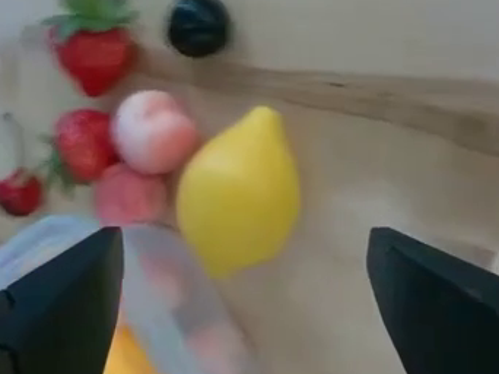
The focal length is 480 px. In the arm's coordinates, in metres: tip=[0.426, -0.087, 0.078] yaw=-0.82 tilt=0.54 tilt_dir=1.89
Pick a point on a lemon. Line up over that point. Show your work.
Lemon: pixel (238, 192)
Spot straight below the gripper: (344, 191)
Gap right in the picture ~ -0.028 m
Gap up in the picture ~ 0.004 m
Picture right, in the arm's axes = (cos(yaw), sin(yaw)) = (cos(-0.82), sin(-0.82)) = (0.682, -0.731)
Picture up, in the arm's axes = (-sin(yaw), cos(yaw)) = (0.731, 0.682)
Move = gap right * picture right + gap up * picture up = -0.028 * (0.682, -0.731) + 0.004 * (0.731, 0.682) = (-0.016, 0.023) m
New position = tip + move = (0.426, -0.087) + (-0.016, 0.023) = (0.410, -0.064) m
Length of the move = sqrt((-0.016)**2 + 0.023**2) = 0.028 m
Lined up already (within 0.02 m)? 0.028 >= 0.02, so no
